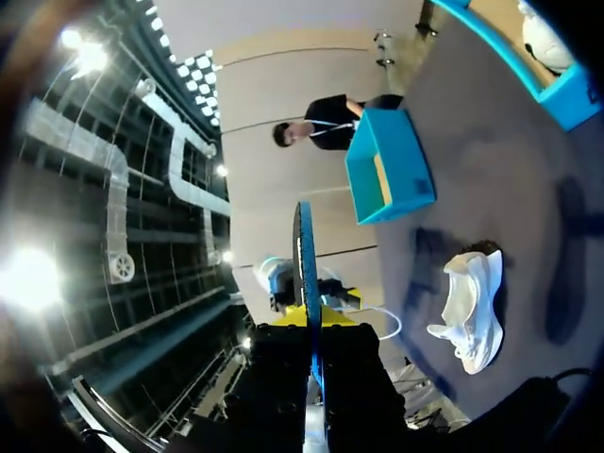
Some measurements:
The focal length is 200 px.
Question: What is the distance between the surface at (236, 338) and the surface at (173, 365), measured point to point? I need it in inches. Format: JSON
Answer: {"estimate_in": 115.9}

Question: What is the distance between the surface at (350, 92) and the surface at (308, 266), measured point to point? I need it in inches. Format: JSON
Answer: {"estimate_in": 87.2}

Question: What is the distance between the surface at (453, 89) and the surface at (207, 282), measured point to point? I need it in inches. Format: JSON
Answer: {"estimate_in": 264.4}

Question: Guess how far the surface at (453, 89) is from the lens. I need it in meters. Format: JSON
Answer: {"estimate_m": 0.267}

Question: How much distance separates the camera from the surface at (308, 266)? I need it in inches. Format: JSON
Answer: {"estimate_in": 4.2}

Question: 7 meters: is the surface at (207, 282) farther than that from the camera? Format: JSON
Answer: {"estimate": false}

